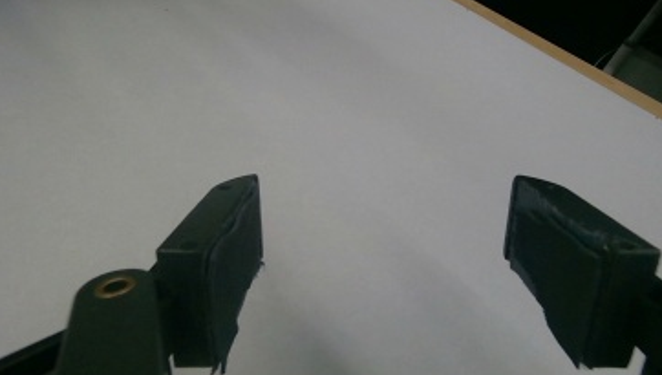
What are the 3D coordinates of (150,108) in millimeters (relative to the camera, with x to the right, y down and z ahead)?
(-90, -39, 202)

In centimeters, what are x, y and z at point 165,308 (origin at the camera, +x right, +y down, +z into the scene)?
(-2.8, 2.0, 6.8)

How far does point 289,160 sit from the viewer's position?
196 mm

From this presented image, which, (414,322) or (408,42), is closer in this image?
(414,322)

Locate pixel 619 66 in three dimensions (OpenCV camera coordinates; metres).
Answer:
(1.037, -0.435, 1.360)

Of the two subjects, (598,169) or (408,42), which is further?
(408,42)

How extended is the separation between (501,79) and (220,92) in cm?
21.5

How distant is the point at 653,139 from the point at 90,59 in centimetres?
38.5

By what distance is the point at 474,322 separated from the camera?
0.508ft

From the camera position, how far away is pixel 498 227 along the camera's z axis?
0.635ft

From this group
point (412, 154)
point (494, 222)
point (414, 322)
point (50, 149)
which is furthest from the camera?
point (412, 154)

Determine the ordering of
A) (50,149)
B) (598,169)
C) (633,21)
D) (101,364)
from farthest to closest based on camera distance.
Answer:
(633,21)
(598,169)
(50,149)
(101,364)

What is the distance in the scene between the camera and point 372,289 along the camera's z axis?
0.156 meters

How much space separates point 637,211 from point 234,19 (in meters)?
0.289

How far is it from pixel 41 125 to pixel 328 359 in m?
0.160

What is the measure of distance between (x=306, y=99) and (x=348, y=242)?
0.333ft

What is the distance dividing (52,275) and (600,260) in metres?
0.157

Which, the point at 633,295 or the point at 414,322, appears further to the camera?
the point at 414,322

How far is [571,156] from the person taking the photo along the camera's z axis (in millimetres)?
250

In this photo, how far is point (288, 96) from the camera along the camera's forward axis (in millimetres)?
232

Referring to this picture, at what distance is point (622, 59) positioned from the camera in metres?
1.340

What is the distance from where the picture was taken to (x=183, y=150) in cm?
18.7

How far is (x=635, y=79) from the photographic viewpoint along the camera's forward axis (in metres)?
1.352
